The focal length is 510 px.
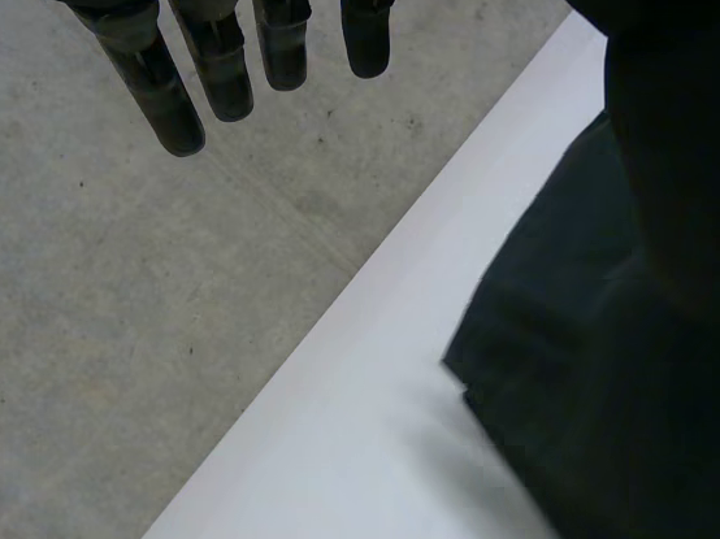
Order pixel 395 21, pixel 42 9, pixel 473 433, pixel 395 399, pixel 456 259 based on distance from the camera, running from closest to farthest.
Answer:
pixel 473 433
pixel 395 399
pixel 456 259
pixel 42 9
pixel 395 21

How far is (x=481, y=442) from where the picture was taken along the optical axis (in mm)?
260

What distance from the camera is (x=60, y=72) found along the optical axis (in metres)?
0.579

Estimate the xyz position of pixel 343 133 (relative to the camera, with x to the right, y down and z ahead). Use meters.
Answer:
(-0.022, -0.183, 0.683)

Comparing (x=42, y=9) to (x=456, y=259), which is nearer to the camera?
(x=456, y=259)

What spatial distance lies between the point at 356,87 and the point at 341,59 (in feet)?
0.137

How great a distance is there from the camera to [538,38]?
77.6 cm

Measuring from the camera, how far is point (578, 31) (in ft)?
2.192

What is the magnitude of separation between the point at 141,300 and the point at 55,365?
114 millimetres

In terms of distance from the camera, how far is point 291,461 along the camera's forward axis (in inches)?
16.69

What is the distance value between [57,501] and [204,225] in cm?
35.6

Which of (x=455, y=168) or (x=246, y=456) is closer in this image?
(x=246, y=456)

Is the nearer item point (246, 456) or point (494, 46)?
point (246, 456)

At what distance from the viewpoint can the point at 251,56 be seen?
641 millimetres

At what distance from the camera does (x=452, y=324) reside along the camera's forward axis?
37.1 cm

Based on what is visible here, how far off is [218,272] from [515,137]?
387 millimetres

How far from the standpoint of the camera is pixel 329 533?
0.310 metres

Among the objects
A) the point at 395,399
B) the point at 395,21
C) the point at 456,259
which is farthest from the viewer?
the point at 395,21

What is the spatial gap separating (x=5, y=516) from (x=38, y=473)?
0.173 feet

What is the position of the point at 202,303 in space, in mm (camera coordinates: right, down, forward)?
(-193, 41, 634)

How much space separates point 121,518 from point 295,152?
492 millimetres

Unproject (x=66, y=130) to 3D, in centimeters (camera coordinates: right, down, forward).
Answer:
(-33.0, -15.7, 58.3)

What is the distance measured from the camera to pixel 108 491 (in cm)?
60.8
